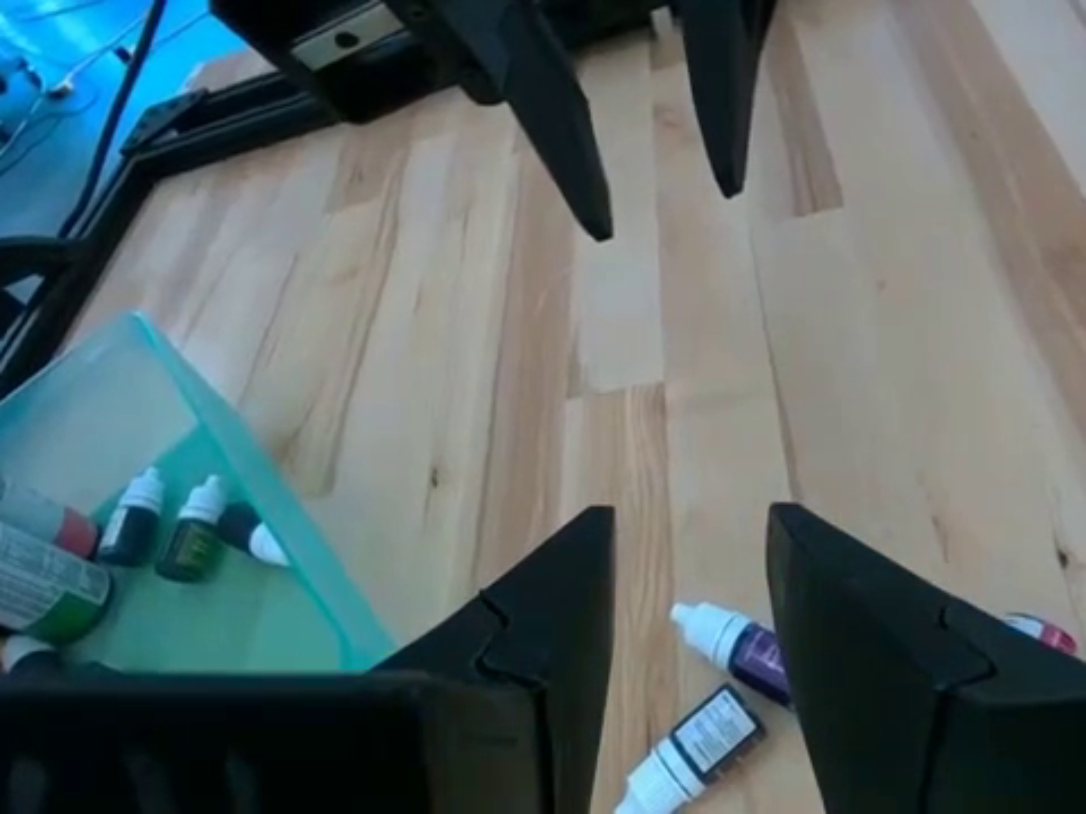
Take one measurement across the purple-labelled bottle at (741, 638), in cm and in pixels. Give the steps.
Actual size ≈ 1.6 cm
Edges: (723, 668), (752, 622)
Size in pixels = √((752 - 723)² + (668 - 622)²) = 54 px
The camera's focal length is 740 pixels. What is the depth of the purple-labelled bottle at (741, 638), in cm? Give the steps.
Distance from the camera = focal length × actual size / size in pixels = 740 × 1.6 / 54 = 21.9 cm
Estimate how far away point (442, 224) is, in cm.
41.5
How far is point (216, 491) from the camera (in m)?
0.327
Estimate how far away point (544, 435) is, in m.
0.307
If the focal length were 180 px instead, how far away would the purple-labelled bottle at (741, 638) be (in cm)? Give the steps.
Distance from the camera = focal length × actual size / size in pixels = 180 × 1.6 / 54 = 5.3 cm
